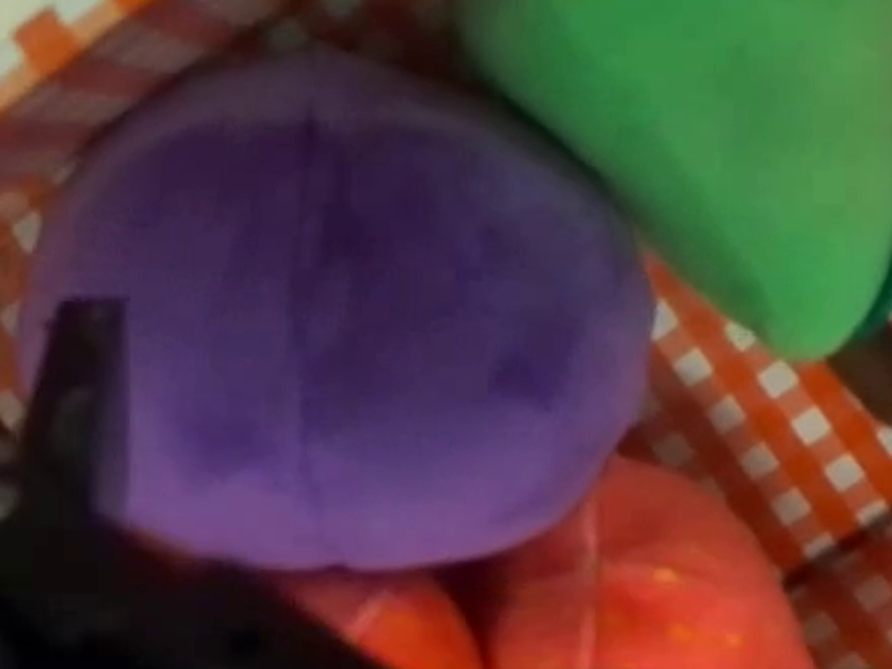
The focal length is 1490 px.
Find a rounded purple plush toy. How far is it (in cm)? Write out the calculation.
Position in the image: (366, 263)
Edges: (46, 229), (630, 424)
Size in the image = sqrt((630 - 46)^2 + (424 - 229)^2) = 616 px
Physical size: about 8.1 cm
Depth = focal length * physical size / size in the image = 1490 * 8.1 / 616 = 19.6 cm
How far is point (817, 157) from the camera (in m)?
0.19
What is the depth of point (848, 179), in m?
0.19
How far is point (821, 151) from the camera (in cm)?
18.6
